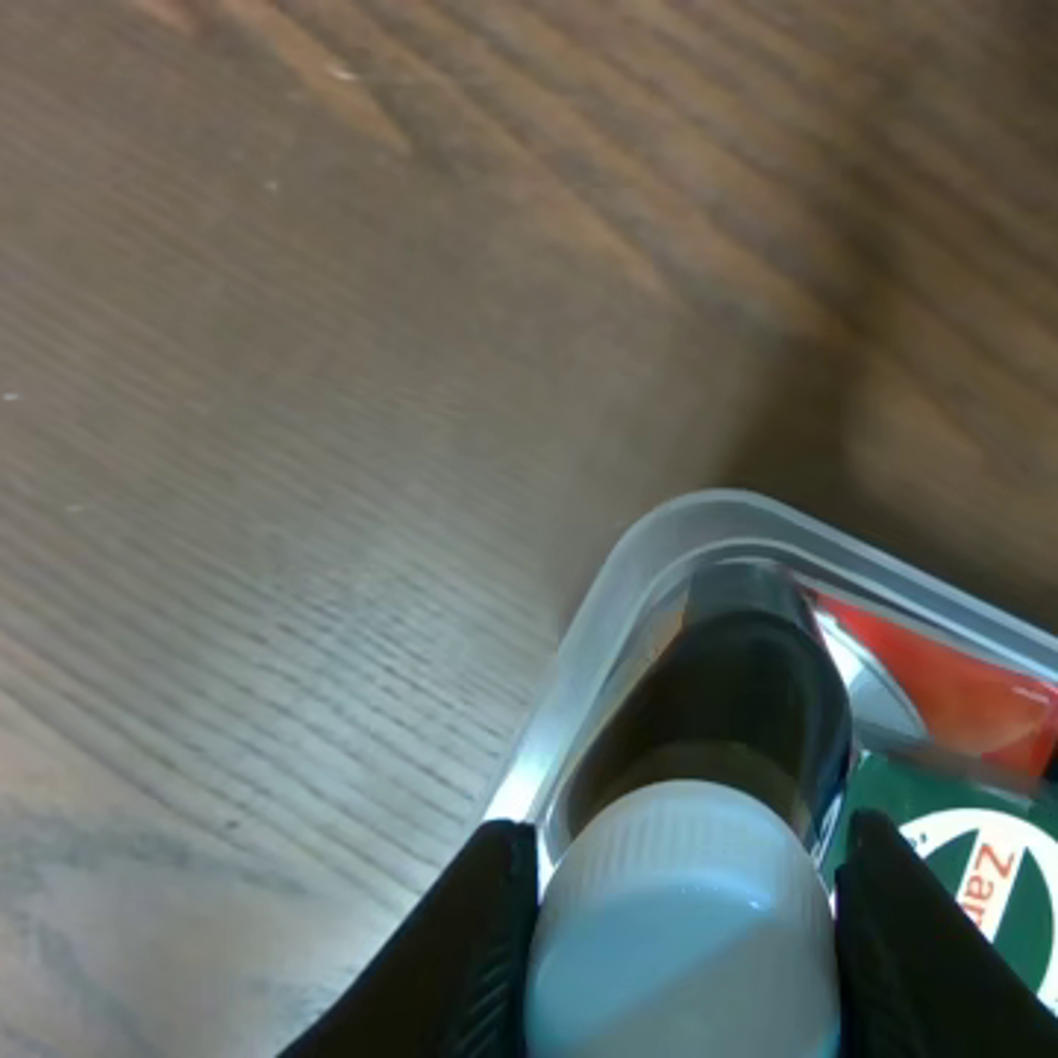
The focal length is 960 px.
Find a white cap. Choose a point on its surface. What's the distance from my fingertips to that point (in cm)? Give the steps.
Where the fingertips would meet: at (650, 869), depth ≈ 9.5 cm
White cap: at (683, 956), depth ≈ 7.3 cm
Forward = object depth - fingertip depth = 7.3 - 9.5 = -2.2 cm
Right of the fingertips ≈ 0.3 cm
Down from the fingertips ≈ -0.1 cm
Straight-line distance = √(forward² + right² + down²) = √((-2.2)² + 0.3² + (-0.1)²) = 2.2 cm
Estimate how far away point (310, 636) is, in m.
0.245
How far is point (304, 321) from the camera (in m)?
0.236
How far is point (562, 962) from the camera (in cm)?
7.4
